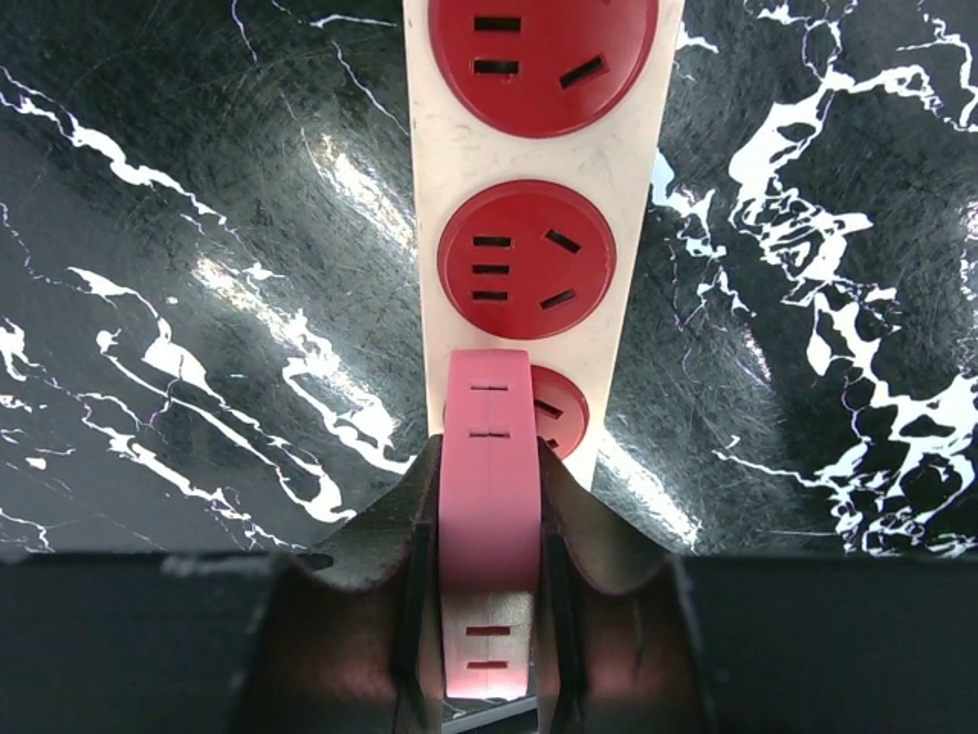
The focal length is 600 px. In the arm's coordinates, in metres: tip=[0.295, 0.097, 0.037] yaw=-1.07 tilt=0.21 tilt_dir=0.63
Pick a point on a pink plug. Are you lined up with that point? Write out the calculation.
Pink plug: pixel (489, 405)
Going straight down, the gripper lands at: (487, 451)
Error right in the image ≈ 0.002 m
Error up in the image ≈ 0.026 m
Image right, in the arm's axes = (cos(yaw), sin(yaw)) = (cos(-1.07), sin(-1.07)) = (0.480, -0.877)
Image up, in the arm's axes = (-sin(yaw), cos(yaw)) = (0.877, 0.480)
Move = error right × image right + error up × image up = 0.002 × (0.480, -0.877) + 0.026 × (0.877, 0.480) = (0.024, 0.011) m
Target = tip + move = (0.295, 0.097) + (0.024, 0.011) = (0.319, 0.108) m
Distance to move = √(0.024² + 0.011²) = 0.026 m
Lined up (within 0.02 m)? 0.026 ≥ 0.02, so no
